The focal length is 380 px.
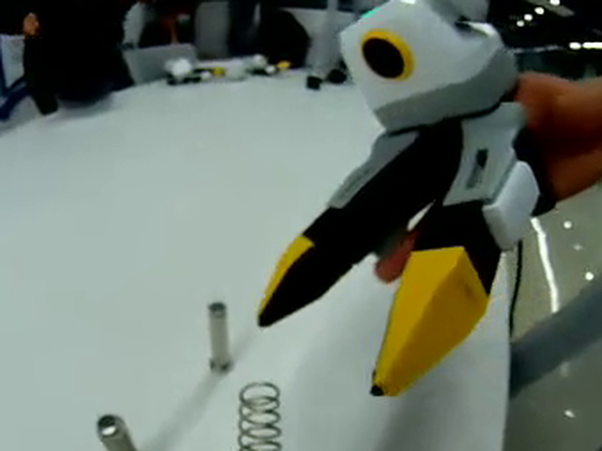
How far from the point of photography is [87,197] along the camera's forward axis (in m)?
0.463

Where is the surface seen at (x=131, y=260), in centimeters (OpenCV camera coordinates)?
(-16.8, 3.1, 34.8)

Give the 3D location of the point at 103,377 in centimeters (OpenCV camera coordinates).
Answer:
(-14.2, 10.6, 22.8)

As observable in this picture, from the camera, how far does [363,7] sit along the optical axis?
2.807 metres

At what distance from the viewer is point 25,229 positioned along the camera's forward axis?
38.7 cm

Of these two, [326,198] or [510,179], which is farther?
[326,198]

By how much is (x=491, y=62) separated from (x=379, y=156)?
0.262 ft

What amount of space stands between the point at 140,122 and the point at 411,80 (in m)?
0.761

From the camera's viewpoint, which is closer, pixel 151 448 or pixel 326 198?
pixel 151 448

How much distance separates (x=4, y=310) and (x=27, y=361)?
0.081m

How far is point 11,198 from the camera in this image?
45.6cm

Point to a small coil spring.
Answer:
(259,432)

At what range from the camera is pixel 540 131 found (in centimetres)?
16.1

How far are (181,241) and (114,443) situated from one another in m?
0.259

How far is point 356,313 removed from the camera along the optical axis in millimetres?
319

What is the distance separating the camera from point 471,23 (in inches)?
5.82

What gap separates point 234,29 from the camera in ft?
10.745
